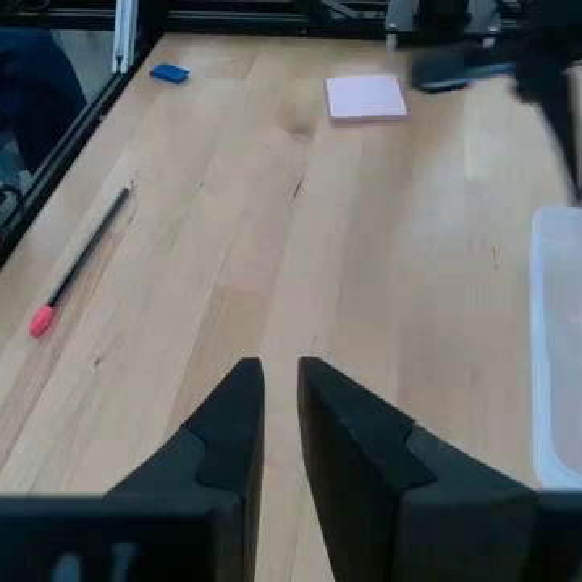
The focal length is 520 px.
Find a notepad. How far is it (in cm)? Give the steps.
Pixel: (364, 99)
Endpoints: (327, 100), (403, 96)
Span in pixels = √((403 − 327)² + (100 − 96)²) = 76 px
Physical span ≈ 8.0 cm
Depth = focal length × physical span / span in pixels = 520 × 8.0 / 76 = 54.7 cm
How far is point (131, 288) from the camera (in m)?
0.424
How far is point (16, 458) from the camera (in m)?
0.342
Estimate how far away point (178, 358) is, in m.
0.378
